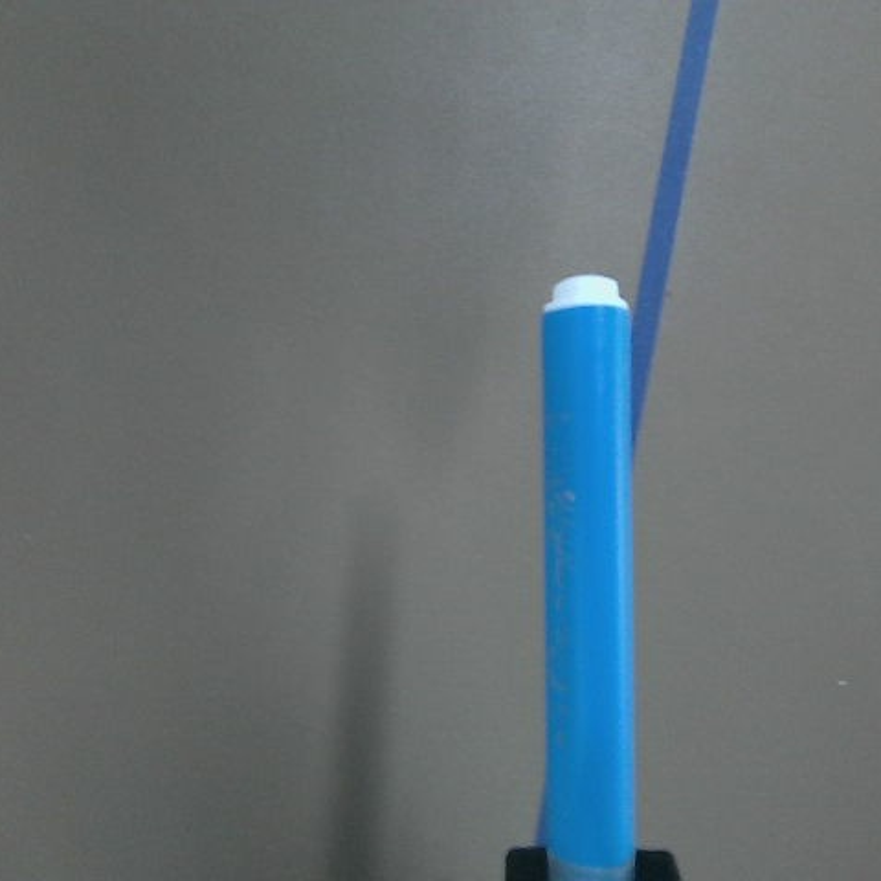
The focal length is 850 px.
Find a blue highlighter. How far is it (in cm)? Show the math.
Position in the image: (590, 571)
Opposite edges: (546, 578), (632, 578)
Size in pixels = 632 - 546 = 86 px
Real size ~ 1.4 cm
Distance = focal length * real size / size in pixels = 850 * 1.4 / 86 = 13.8 cm
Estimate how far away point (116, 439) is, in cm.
27.7
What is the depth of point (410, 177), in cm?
28.9
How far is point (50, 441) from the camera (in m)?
0.274
